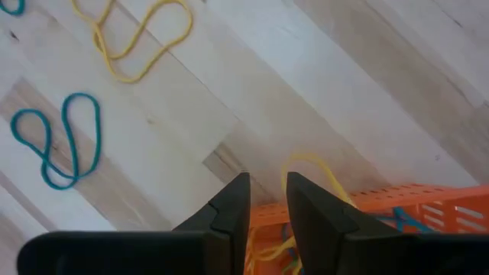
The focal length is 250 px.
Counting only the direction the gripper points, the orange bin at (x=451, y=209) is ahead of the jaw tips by 4.1 cm.
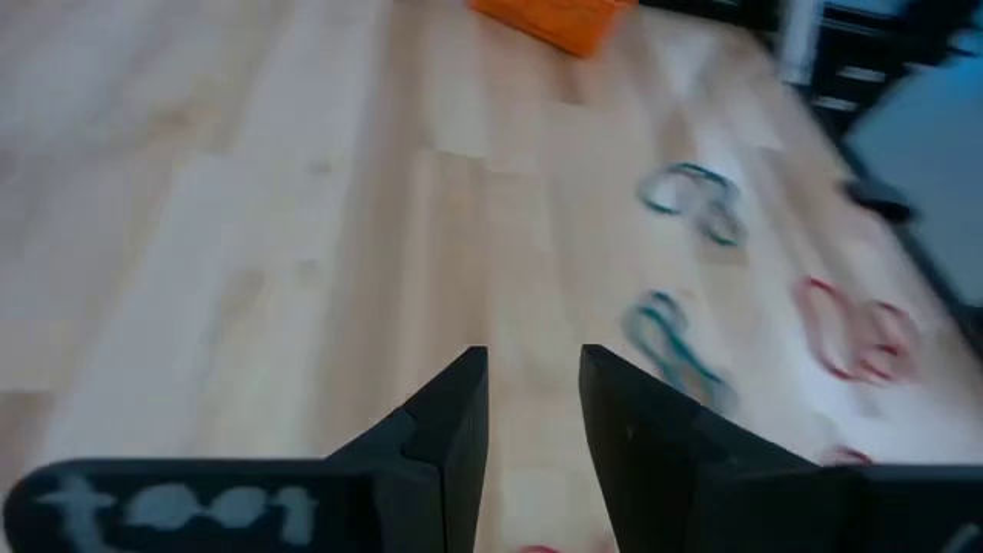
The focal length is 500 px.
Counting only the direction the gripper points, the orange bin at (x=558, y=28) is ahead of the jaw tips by 38.5 cm.
